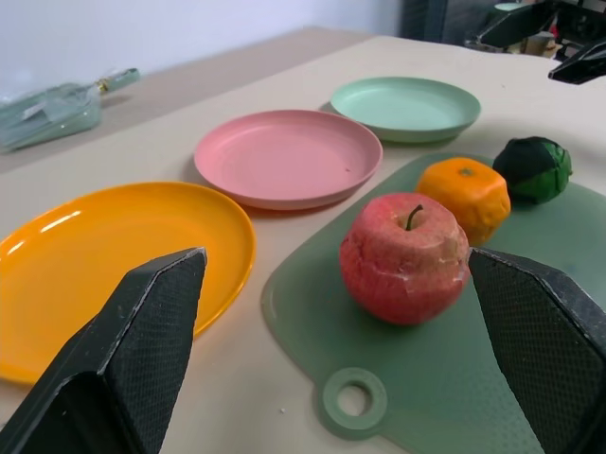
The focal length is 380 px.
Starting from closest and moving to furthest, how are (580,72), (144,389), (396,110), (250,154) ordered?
(144,389), (580,72), (250,154), (396,110)

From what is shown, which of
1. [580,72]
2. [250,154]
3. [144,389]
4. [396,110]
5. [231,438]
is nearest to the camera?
[144,389]

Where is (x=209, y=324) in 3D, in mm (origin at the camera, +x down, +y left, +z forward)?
(59, 57, 228)

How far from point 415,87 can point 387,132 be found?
0.183m

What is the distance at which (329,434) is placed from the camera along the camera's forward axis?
0.609ft

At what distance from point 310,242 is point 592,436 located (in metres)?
0.242

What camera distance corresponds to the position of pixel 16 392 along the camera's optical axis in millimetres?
207

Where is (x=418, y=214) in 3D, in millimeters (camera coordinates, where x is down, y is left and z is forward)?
(-8, -67, 217)

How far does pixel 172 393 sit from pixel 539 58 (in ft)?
2.846

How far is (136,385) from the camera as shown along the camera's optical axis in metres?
0.064

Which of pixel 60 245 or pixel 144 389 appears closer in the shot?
pixel 144 389

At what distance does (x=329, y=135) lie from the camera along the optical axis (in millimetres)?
440

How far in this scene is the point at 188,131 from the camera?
47.5cm

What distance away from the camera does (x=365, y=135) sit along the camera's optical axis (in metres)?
0.407

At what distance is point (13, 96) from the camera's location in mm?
529

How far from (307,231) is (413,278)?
13.1cm

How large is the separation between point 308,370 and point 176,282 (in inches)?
5.98

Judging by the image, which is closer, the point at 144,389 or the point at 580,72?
the point at 144,389

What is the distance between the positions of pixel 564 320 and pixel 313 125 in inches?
16.27

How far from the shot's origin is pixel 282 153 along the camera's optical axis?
0.413 meters

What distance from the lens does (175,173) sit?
0.390m

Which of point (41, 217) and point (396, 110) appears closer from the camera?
point (41, 217)

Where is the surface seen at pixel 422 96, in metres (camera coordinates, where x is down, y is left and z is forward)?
(-0.192, -0.174, 0.540)
